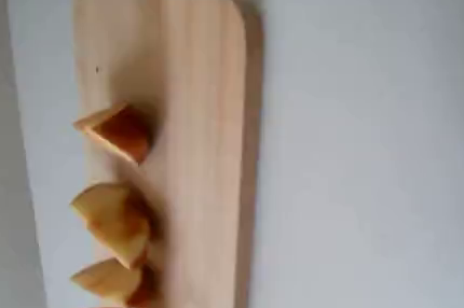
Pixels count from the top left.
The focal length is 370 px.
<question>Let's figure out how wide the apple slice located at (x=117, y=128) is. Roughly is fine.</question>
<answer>about 3 cm</answer>
